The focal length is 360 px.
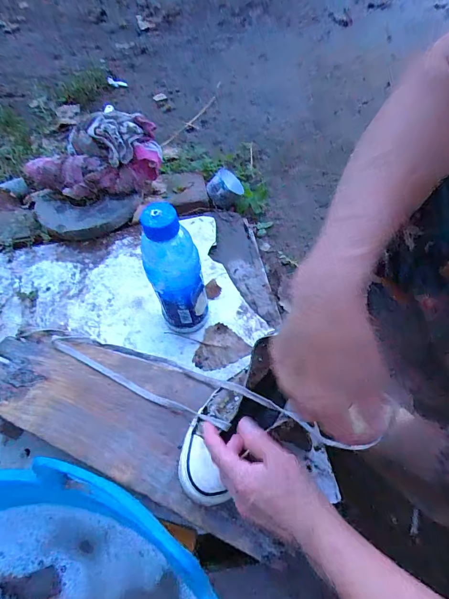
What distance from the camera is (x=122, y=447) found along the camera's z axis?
1.351ft

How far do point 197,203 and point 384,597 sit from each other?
0.633 metres

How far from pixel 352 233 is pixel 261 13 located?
4.855ft

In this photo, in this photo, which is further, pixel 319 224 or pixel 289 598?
pixel 319 224

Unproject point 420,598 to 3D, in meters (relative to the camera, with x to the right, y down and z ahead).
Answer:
(0.118, 0.181, 0.218)

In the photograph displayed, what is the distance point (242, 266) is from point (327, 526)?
1.400ft

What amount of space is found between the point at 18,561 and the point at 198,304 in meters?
0.327

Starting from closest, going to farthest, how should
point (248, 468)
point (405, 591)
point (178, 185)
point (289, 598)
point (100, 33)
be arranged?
1. point (405, 591)
2. point (248, 468)
3. point (289, 598)
4. point (178, 185)
5. point (100, 33)

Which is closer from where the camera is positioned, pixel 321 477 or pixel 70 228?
pixel 321 477

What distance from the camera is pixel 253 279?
1.997 feet

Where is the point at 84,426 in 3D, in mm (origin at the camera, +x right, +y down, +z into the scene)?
(-163, 148, 419)

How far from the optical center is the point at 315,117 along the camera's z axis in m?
0.923

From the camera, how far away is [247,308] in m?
0.565

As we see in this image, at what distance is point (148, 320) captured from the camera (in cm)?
56.3

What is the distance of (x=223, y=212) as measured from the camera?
70.8 cm

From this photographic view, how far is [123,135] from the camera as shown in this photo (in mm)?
620

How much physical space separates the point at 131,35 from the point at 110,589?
1.541 metres

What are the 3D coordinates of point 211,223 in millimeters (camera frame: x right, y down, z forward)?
(-25, -142, 673)

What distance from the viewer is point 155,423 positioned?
0.428 meters

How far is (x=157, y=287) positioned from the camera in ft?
1.485

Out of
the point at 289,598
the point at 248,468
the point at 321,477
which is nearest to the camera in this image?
the point at 248,468

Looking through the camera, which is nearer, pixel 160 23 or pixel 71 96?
pixel 71 96

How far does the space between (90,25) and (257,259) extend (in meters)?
1.310
